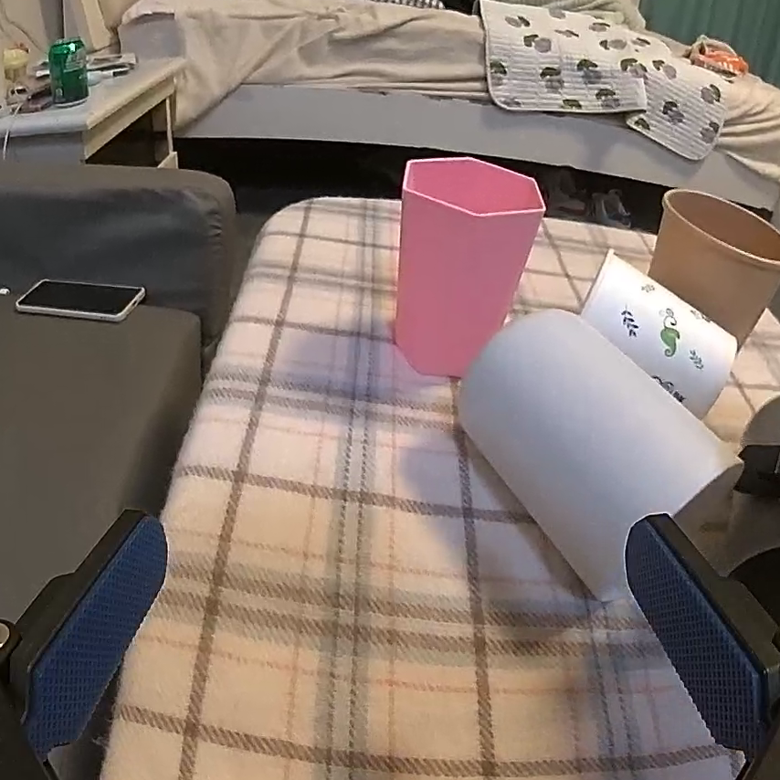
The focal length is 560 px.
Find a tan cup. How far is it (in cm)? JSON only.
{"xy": [722, 258], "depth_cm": 25.4}
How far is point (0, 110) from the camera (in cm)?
73.0
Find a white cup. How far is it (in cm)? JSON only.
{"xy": [650, 323], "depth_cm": 24.0}
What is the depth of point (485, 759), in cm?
14.1
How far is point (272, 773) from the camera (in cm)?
13.2
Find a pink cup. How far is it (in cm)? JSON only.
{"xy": [468, 216], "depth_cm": 21.9}
